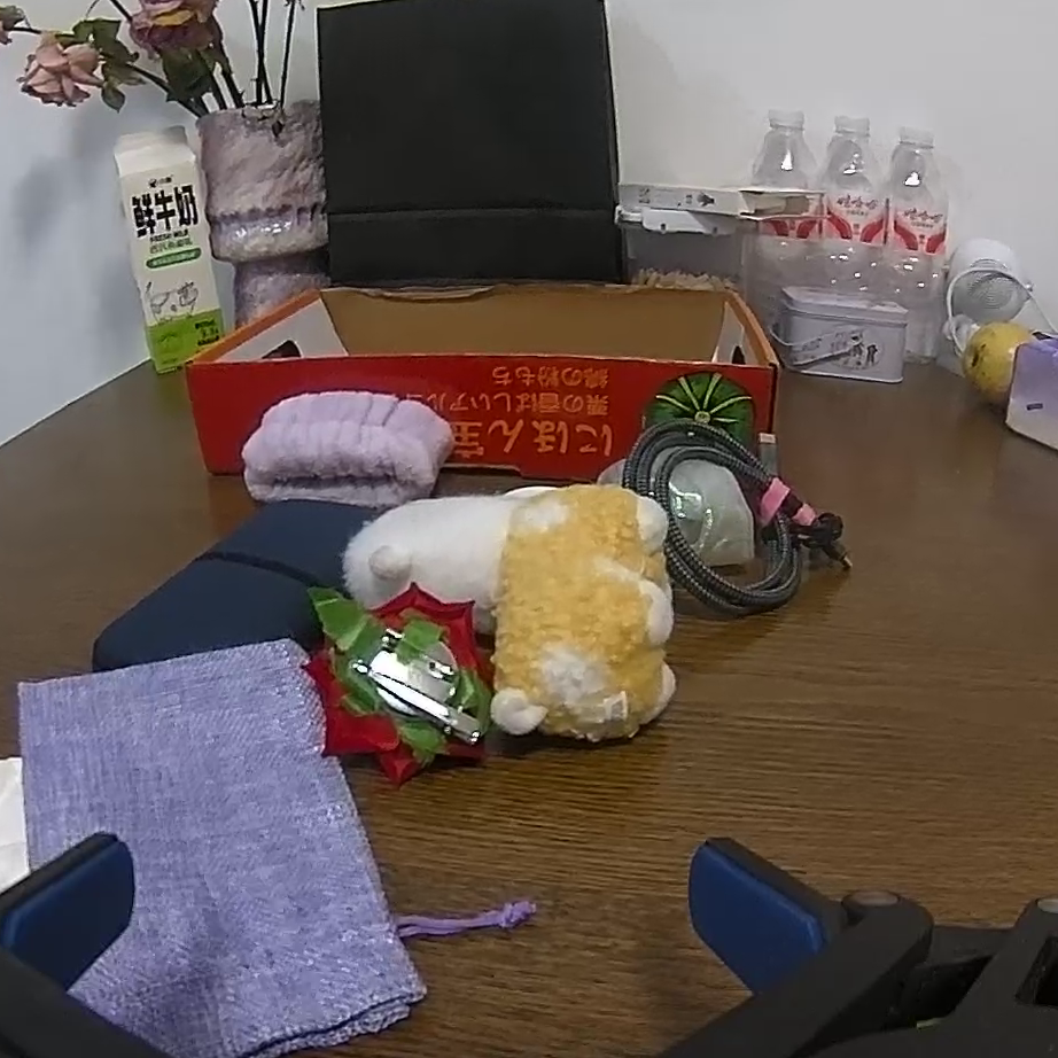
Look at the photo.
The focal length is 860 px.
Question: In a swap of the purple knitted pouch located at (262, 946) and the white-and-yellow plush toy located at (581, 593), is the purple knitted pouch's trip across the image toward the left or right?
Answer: Right.

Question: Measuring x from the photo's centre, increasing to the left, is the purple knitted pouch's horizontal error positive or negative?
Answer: Positive.

